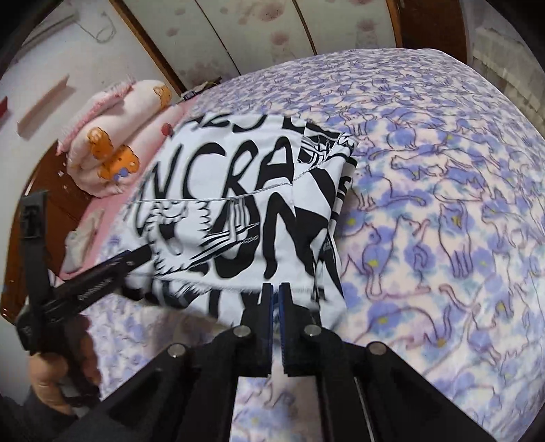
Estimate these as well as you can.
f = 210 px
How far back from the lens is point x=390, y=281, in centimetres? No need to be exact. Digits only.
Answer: 23
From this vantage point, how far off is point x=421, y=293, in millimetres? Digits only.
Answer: 202
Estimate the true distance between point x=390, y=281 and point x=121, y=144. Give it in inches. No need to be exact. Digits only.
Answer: 42
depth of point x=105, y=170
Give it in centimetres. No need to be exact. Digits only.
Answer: 73
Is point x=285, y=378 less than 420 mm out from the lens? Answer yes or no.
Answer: yes
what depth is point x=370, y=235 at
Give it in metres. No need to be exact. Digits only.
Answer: 0.27
